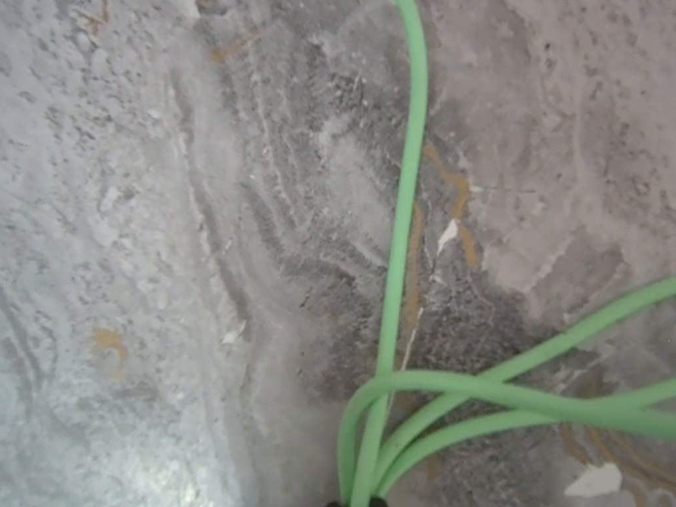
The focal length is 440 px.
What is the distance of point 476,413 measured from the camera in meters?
0.097

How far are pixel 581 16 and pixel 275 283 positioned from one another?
0.293 ft

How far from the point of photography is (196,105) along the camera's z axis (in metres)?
0.103

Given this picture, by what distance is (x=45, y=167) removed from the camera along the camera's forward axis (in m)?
0.104

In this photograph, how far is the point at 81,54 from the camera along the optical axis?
0.343 feet

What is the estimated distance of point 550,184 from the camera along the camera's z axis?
98 mm

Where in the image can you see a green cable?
[408, 158]

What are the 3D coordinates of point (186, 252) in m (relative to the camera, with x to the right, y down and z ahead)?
(-0.034, 0.000, 0.101)

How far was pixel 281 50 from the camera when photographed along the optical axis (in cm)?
10.3

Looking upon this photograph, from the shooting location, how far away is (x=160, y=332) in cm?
10.0

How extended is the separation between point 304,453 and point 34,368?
0.063 metres

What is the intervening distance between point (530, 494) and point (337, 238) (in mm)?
69

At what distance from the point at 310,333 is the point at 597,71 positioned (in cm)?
8.5

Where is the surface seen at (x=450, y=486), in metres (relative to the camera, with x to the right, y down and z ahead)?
(0.025, 0.049, 0.096)

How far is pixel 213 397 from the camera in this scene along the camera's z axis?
9.9cm
